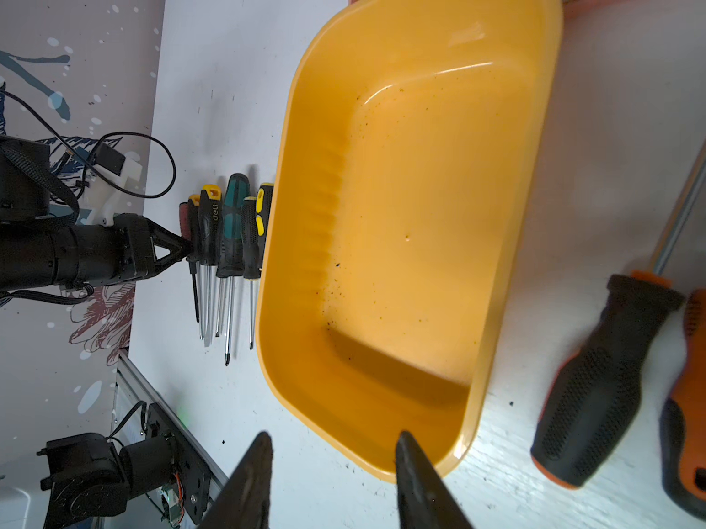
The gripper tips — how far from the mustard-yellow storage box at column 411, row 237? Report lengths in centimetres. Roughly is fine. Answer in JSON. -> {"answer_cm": 16}
